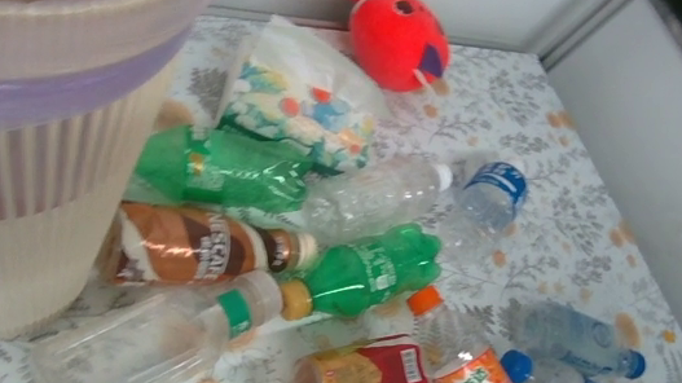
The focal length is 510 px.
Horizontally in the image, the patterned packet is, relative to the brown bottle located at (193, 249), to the right.
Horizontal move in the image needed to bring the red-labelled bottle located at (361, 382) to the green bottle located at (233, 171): left.
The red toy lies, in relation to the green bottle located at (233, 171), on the right side of it in the image.
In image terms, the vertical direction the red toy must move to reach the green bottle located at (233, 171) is down.
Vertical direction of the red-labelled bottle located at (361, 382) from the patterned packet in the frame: down
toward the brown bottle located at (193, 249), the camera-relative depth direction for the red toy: closer
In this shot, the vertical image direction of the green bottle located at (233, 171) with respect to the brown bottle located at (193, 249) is up.
